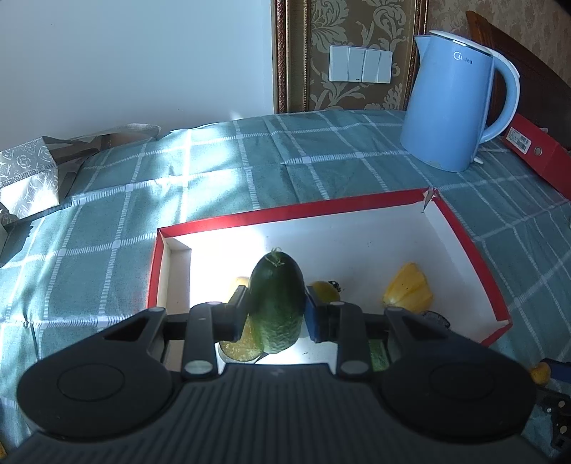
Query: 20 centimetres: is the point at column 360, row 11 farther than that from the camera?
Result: Yes.
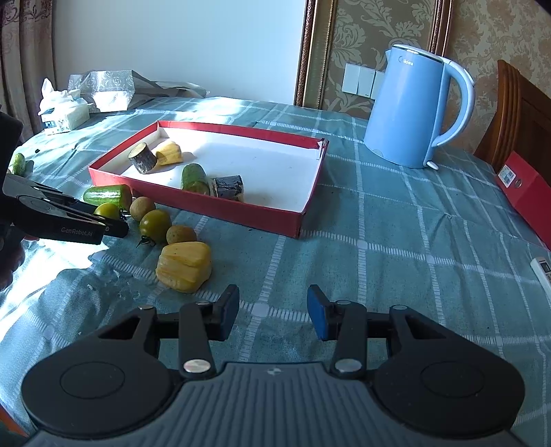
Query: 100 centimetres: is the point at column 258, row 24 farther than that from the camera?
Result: No.
